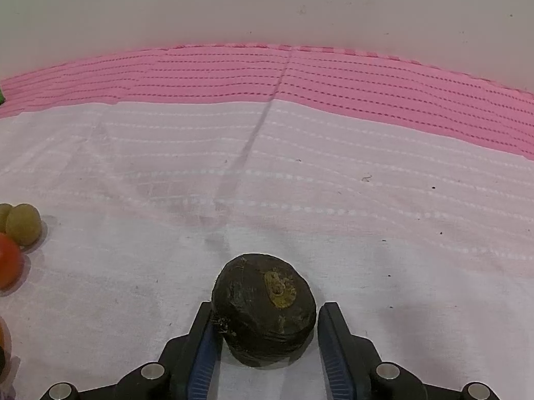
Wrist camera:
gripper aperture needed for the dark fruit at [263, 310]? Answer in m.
0.036 meters

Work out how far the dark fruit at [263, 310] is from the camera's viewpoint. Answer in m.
0.101 meters

